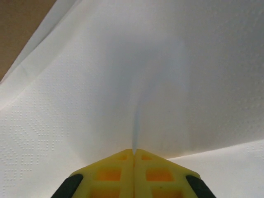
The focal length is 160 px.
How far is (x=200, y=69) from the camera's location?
0.324 feet

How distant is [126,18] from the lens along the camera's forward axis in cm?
8.7

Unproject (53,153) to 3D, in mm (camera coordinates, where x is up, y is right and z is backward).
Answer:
(-34, -49, -99)

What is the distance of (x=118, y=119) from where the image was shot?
0.328 ft

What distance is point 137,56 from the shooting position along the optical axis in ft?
0.303

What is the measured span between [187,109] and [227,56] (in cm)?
4.1

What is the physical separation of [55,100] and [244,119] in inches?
4.52

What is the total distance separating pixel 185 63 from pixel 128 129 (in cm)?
5.4

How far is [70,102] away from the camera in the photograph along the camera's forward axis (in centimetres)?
9.5

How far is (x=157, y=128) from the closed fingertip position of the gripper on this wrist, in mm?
23

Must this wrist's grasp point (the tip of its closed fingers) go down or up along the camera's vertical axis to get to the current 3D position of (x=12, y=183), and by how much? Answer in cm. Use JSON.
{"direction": "down", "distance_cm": 1.9}

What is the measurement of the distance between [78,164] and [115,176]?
0.041m

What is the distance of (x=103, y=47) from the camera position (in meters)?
0.089

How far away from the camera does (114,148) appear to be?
10.3cm

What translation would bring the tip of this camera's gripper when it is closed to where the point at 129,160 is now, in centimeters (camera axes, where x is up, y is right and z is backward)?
(0.5, -0.3, 1.8)

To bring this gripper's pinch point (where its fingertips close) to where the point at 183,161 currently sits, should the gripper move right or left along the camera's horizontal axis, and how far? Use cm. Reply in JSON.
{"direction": "right", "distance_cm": 3.3}

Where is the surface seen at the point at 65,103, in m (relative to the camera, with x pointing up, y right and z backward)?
(-0.002, -0.039, -0.094)

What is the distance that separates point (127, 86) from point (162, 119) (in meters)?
0.030

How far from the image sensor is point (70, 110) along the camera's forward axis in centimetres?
9.5

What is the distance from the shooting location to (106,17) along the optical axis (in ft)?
0.282

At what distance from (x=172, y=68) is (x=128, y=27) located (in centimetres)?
3.5

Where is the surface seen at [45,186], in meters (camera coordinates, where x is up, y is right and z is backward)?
(-0.056, -0.056, -0.102)
